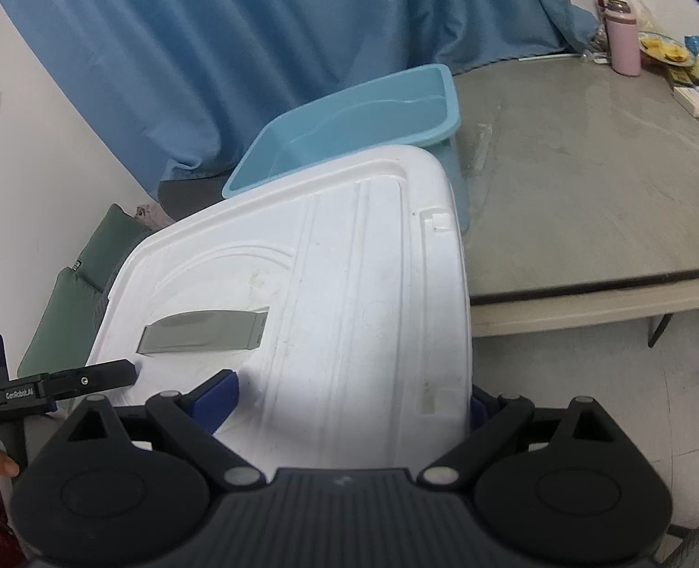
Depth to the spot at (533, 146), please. 0.451 metres
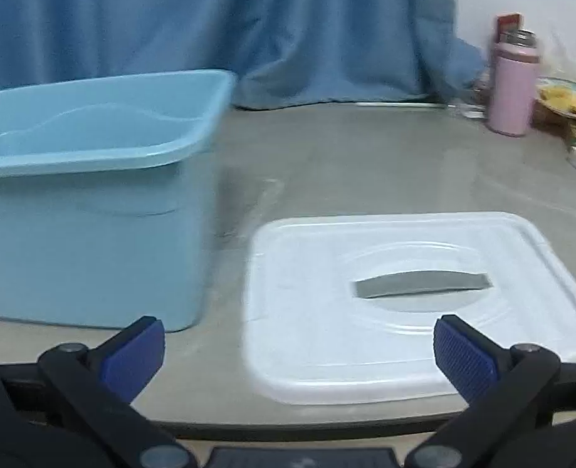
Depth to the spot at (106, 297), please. 0.338 metres
